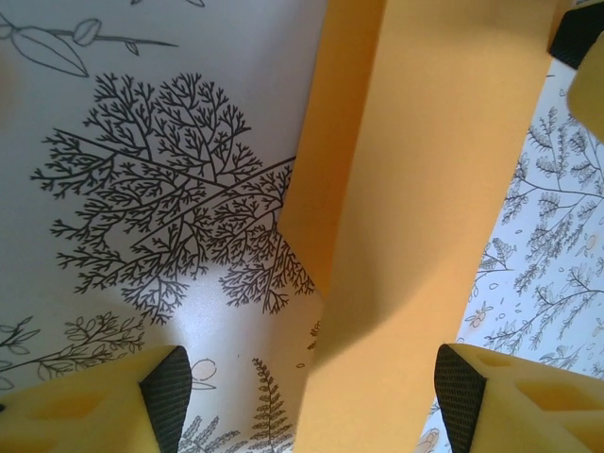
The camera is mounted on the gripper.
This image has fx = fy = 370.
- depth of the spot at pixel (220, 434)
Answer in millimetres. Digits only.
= 115
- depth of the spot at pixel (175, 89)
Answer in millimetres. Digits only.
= 80
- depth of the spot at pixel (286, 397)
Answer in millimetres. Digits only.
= 125
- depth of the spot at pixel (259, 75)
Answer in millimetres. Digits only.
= 88
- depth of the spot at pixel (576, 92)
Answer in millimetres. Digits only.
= 76
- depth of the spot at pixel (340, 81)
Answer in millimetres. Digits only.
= 93
